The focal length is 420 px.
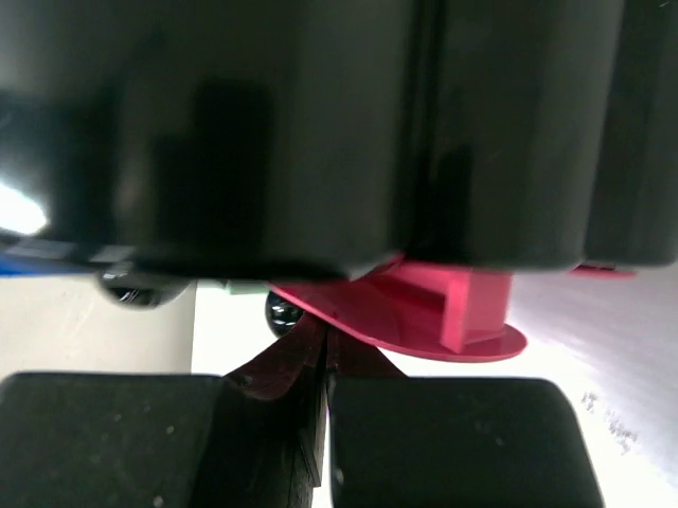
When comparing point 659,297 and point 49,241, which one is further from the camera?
point 659,297

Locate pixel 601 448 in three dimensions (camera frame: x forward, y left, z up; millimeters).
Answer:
(160, -99, -77)

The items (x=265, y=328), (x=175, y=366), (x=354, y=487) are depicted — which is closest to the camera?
(x=354, y=487)

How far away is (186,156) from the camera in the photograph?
0.05m

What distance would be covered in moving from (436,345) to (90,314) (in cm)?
63.2

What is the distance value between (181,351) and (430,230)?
68.4 centimetres

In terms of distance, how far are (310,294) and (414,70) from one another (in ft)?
0.20

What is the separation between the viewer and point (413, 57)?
6.5 cm

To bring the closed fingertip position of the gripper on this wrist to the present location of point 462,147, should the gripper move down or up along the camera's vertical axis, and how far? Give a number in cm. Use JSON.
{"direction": "up", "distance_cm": 3.7}

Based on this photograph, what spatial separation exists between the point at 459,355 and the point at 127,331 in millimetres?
646

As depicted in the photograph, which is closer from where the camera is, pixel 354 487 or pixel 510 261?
pixel 354 487

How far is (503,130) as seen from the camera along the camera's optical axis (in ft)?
0.24

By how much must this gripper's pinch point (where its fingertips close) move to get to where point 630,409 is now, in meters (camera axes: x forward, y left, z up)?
(0.003, -0.110, -0.039)

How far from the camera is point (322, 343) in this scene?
0.10 meters

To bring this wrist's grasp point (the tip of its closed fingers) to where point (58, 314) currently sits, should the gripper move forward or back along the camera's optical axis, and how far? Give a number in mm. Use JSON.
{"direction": "forward", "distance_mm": 421}

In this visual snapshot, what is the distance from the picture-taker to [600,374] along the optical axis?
161 millimetres

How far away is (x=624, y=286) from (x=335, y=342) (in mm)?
121

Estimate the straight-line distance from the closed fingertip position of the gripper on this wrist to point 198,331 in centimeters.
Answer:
51.4

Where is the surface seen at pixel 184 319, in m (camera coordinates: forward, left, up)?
(0.667, 0.263, -0.110)

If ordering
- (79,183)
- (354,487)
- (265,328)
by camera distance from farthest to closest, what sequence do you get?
(265,328), (79,183), (354,487)

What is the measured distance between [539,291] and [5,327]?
2.125ft

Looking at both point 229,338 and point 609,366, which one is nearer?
point 609,366

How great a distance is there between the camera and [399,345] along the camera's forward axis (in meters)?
0.10

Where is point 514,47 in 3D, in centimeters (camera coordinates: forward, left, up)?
(7.0, -2.8, 3.4)

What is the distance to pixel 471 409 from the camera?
3.2 cm

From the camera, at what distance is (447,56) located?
71 millimetres

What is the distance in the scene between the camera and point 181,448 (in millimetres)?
30
